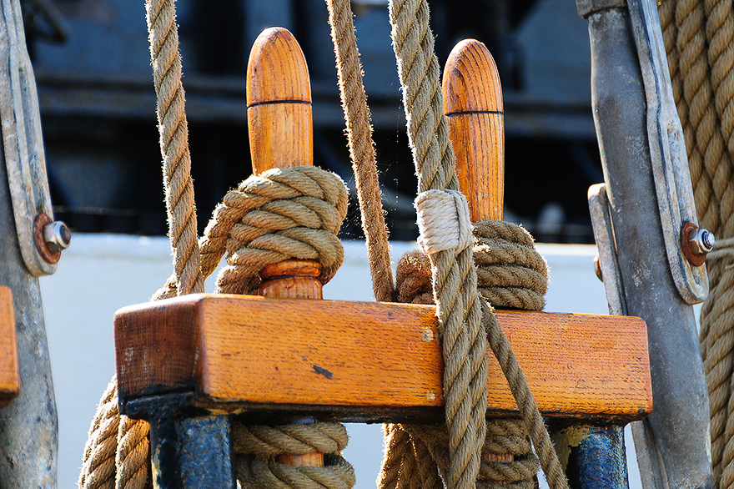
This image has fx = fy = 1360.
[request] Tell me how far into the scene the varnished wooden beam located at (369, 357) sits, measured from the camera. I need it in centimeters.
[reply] 94.3 centimetres.
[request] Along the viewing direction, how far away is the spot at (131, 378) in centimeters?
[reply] 92.5 centimetres.
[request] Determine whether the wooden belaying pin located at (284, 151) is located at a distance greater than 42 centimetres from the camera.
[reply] Yes.
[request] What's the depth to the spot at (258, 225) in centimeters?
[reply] 96.0 centimetres.
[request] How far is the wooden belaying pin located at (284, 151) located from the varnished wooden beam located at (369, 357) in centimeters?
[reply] 16.2 centimetres.
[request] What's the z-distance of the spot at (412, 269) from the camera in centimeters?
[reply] 108.6 centimetres.
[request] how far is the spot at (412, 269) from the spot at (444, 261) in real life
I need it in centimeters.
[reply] 11.2 centimetres.
